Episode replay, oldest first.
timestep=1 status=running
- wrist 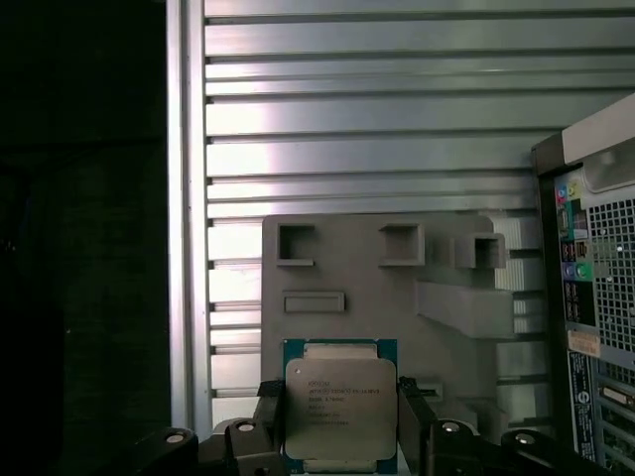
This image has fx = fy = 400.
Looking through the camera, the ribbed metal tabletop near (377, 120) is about 38.1 centimetres away.
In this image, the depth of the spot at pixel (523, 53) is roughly 38.8 centimetres.
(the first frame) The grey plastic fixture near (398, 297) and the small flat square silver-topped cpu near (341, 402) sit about 22.7 centimetres from each other.
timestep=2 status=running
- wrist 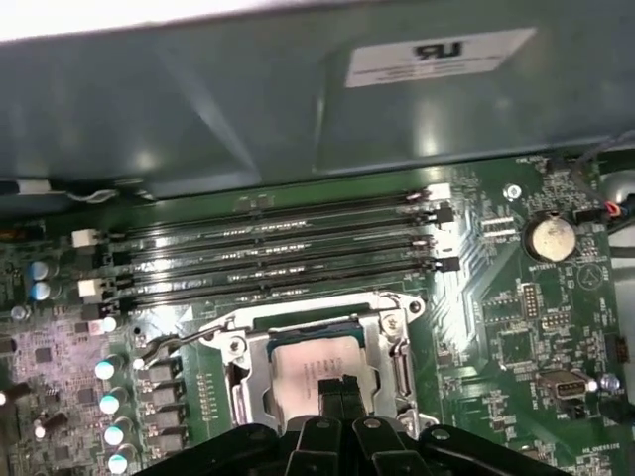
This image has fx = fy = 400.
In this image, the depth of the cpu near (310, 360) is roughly 17.0 centimetres.
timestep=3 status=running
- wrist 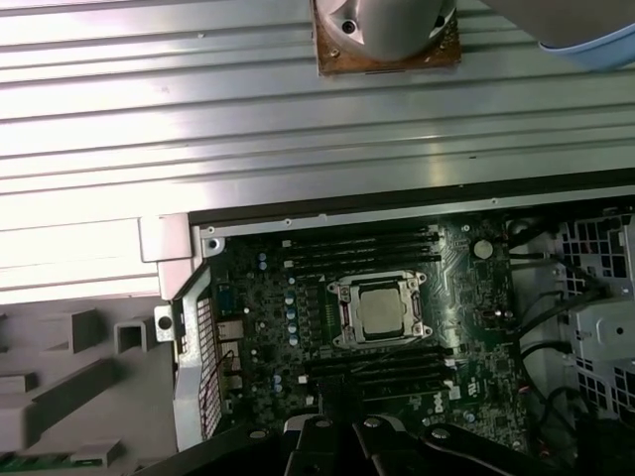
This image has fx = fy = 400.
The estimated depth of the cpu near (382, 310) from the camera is 39.7 centimetres.
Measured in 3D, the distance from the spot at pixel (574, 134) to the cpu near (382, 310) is 30.1 centimetres.
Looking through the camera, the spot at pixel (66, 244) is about 42.1 centimetres away.
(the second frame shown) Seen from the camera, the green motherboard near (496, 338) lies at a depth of 18.1 centimetres.
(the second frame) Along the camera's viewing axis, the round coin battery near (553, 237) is 17.6 centimetres out.
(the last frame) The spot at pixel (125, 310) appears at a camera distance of 41.4 centimetres.
